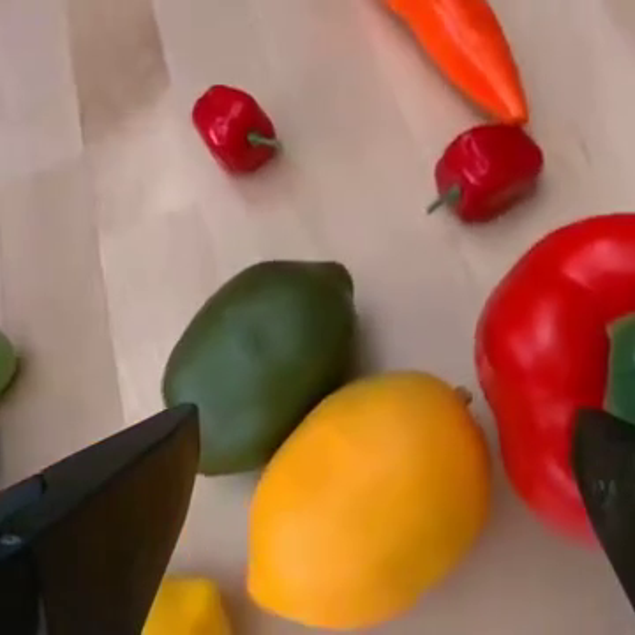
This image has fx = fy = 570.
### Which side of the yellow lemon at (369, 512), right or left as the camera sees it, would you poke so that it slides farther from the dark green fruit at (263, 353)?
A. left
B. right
A.

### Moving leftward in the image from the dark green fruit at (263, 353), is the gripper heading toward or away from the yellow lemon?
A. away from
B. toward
A.

